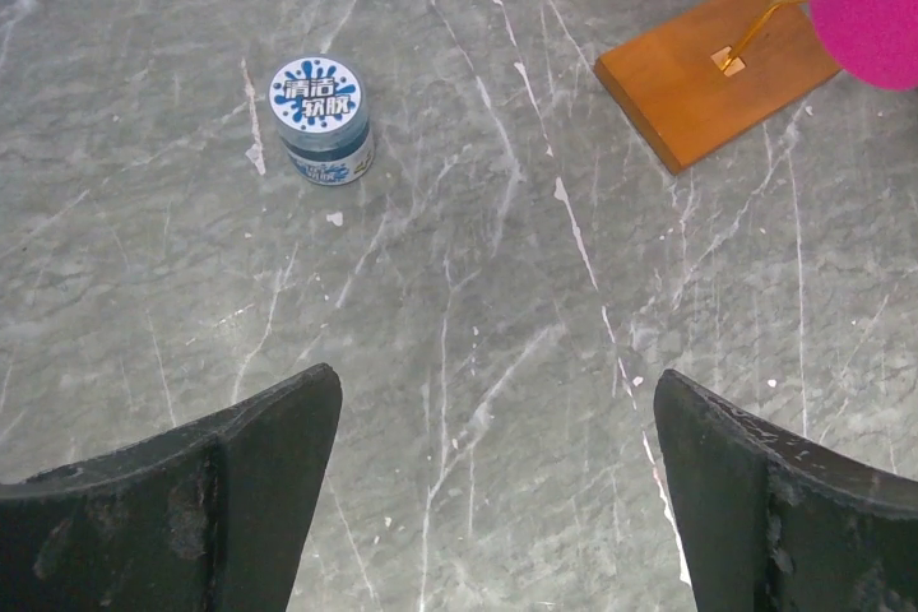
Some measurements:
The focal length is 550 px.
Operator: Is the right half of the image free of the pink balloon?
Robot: No
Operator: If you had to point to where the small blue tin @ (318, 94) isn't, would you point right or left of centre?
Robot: Right
